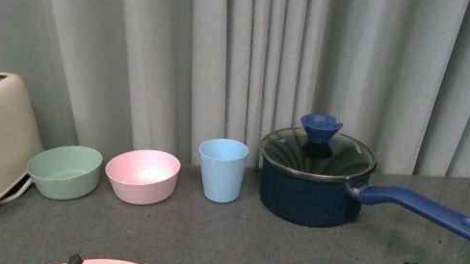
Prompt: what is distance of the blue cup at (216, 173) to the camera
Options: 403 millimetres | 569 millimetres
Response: 569 millimetres

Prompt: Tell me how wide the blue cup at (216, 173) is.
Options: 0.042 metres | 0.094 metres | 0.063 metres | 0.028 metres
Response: 0.063 metres

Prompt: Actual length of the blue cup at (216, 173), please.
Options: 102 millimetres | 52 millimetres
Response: 102 millimetres

